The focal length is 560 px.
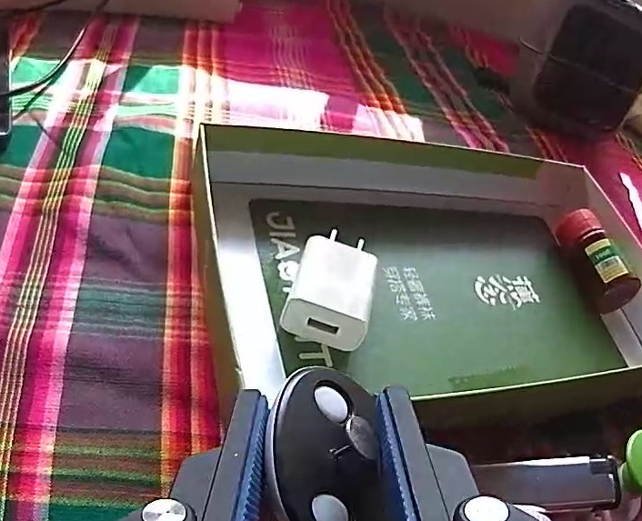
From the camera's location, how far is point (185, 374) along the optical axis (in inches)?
7.89

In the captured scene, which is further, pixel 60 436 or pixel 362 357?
pixel 362 357

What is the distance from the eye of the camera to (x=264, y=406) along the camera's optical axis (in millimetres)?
114

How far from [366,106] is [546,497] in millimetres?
284

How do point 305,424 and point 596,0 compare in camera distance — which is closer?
point 305,424

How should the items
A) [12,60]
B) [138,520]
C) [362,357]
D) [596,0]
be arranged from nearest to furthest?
[138,520] < [362,357] < [12,60] < [596,0]

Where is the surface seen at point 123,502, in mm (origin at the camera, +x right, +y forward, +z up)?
(-64, 161, -78)

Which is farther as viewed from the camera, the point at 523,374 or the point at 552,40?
the point at 552,40

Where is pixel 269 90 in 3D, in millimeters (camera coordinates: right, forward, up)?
(-34, 359, 113)

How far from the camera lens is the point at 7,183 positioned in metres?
0.240

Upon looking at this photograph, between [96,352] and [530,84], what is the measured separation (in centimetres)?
39.7

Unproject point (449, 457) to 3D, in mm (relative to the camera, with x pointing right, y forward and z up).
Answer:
(23, 96, -36)

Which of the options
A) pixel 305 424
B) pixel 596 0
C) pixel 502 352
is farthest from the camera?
pixel 596 0

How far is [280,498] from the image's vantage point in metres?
0.101

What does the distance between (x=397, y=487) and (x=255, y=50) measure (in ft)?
1.222

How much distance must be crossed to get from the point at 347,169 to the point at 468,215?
0.265ft

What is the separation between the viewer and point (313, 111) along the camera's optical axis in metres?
0.352

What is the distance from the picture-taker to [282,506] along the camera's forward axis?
0.100m

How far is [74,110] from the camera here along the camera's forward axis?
29.2 centimetres

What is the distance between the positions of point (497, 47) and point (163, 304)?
504 millimetres

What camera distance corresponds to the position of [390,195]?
0.997ft

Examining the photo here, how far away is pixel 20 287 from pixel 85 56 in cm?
20.2

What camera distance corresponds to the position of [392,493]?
9.4 cm
